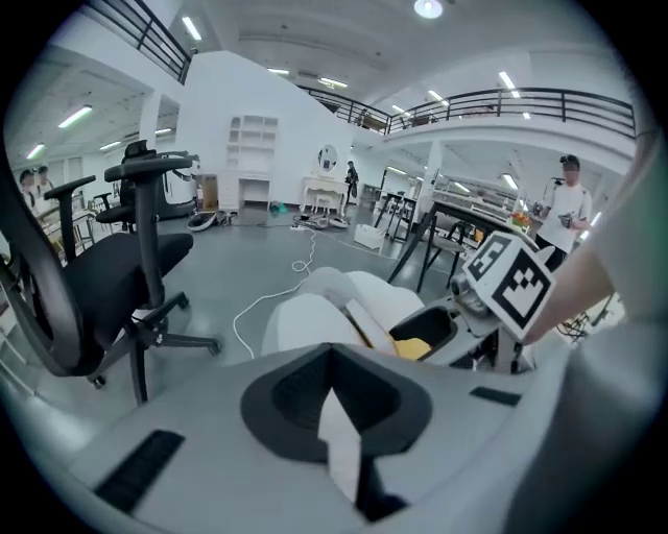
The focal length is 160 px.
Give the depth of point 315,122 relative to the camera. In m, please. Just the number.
2.67
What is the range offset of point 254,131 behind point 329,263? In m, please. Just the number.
0.91
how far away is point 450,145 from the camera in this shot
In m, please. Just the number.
2.92
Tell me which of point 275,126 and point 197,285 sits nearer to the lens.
point 197,285
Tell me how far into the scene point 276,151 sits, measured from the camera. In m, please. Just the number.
2.70
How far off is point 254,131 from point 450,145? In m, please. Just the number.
4.68
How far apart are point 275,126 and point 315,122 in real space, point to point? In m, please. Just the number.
0.88
